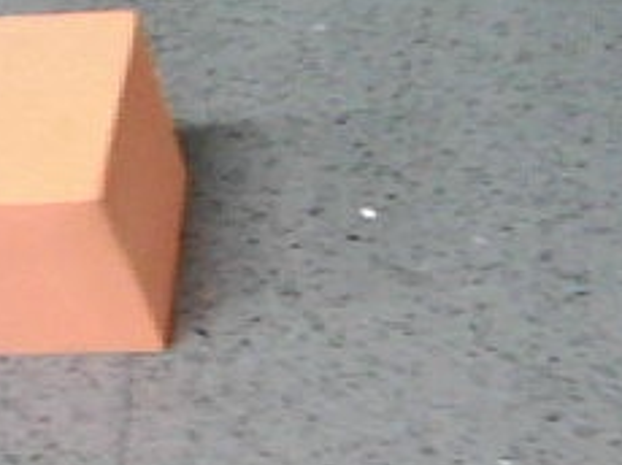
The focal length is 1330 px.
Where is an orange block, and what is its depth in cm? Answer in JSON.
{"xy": [17, 196], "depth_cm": 30.3}
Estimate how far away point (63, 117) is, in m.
0.314
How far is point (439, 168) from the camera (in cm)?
37.5
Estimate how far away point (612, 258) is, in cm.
35.3
